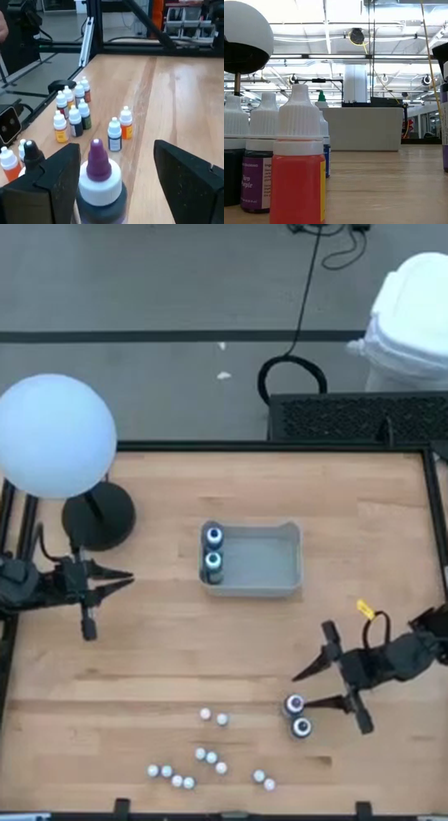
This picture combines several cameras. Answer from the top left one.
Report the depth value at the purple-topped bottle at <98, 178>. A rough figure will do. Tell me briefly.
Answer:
In this image, the depth of the purple-topped bottle at <98, 178> is roughly 12 centimeters.
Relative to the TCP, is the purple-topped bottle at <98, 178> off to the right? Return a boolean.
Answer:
False
